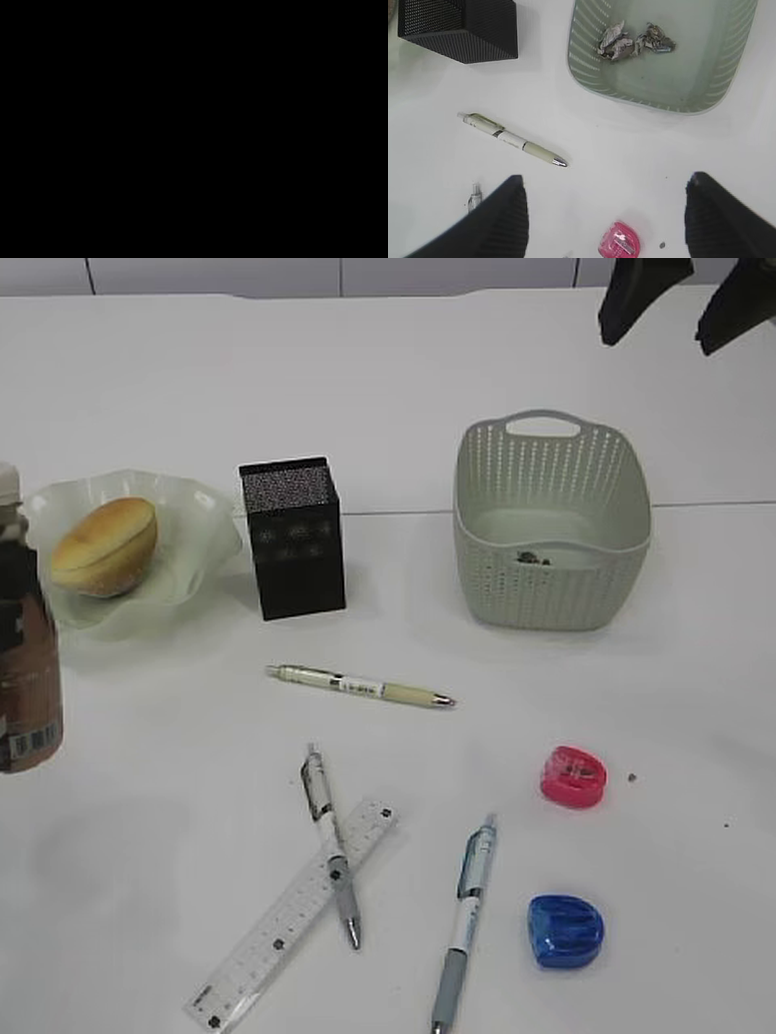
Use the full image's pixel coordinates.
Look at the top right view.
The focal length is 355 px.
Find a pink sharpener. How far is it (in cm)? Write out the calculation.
Position in the image: (620, 244)
Opposite edges: (604, 233), (637, 257)
Size in pixels = √((637 - 604)² + (257 - 233)²) = 41 px
Physical size ≈ 4.2 cm
Distance from the camera = focal length × physical size / size in pixels = 355 × 4.2 / 41 = 36.4 cm
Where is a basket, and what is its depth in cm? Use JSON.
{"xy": [592, 36], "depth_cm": 38.4}
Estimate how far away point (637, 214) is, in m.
0.385
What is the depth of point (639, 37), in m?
0.387
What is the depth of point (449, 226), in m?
0.425
